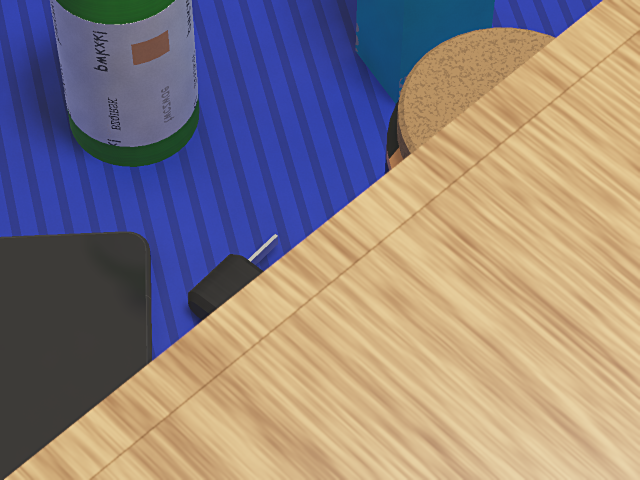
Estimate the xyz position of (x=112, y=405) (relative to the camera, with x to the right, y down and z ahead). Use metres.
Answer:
(-0.036, 0.029, 0.354)

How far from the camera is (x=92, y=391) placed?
824 millimetres

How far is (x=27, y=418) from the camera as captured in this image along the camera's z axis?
0.817 m

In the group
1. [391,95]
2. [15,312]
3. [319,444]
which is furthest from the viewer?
[391,95]

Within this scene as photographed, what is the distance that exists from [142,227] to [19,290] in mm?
62

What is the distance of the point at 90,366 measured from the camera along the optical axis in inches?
32.69

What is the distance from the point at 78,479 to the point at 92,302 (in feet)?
1.654

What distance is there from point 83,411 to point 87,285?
60 millimetres

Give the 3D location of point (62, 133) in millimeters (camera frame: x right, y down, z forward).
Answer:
(-115, -47, 906)

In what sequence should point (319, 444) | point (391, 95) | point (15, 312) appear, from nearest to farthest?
point (319, 444) → point (15, 312) → point (391, 95)

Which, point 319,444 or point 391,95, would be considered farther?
point 391,95

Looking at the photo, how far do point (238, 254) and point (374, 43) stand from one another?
116mm

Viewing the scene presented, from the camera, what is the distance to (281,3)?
948 mm

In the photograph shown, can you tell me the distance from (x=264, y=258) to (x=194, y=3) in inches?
5.75

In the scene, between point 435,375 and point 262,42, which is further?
point 262,42

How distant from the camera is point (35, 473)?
347mm

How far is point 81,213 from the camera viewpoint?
0.882 metres

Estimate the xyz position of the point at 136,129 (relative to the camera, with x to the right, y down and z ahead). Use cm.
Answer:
(-7.9, -4.7, 87.4)

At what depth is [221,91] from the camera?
3.017 ft

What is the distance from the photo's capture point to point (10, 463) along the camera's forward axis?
805mm

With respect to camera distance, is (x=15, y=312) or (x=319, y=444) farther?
(x=15, y=312)

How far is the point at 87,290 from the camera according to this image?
85.1cm

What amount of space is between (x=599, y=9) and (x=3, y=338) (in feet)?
1.571
